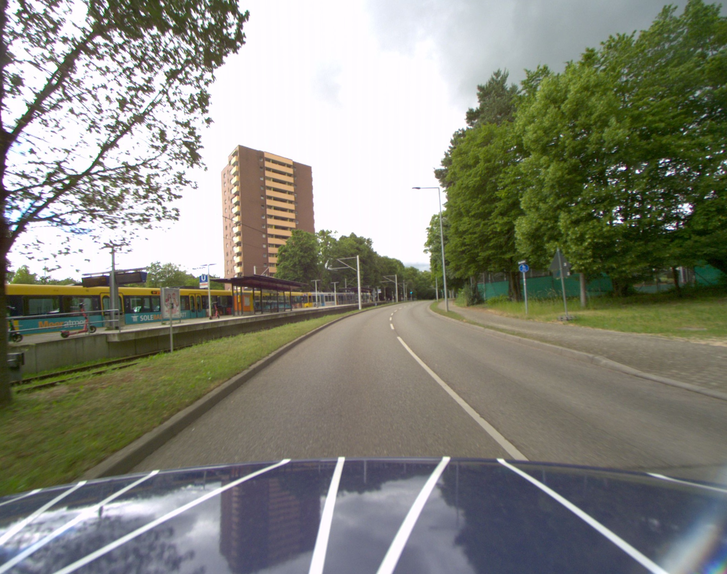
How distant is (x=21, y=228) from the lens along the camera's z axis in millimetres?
3445

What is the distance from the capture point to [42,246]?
4459 millimetres

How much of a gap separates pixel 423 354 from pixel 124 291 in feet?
64.9

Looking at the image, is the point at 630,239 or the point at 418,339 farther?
the point at 630,239

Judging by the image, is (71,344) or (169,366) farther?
(71,344)

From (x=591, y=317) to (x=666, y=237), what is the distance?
19.6 feet

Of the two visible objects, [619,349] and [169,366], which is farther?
[619,349]

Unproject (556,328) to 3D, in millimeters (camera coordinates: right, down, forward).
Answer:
(7012, 1574, 11894)

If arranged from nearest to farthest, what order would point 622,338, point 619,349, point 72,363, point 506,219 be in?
point 619,349 → point 622,338 → point 72,363 → point 506,219

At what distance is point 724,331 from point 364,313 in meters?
21.2

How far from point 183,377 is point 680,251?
19.5 m

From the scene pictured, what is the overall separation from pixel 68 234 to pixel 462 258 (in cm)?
2284

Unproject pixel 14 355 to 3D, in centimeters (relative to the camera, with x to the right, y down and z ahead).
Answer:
(-1086, 213, 876)

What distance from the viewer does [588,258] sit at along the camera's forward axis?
577 inches

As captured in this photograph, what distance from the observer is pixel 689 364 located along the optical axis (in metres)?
6.48

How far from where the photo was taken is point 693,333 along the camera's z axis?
9719 millimetres

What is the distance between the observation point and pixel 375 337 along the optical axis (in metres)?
12.0

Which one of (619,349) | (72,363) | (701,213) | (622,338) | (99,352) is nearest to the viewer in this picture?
(619,349)

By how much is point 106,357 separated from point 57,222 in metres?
9.57

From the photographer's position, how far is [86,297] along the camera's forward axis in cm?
1826

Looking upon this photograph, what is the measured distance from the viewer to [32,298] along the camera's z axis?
618 inches

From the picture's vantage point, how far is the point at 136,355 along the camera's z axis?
12.8 meters

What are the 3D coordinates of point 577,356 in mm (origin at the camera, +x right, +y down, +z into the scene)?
(4839, 1601, 7376)
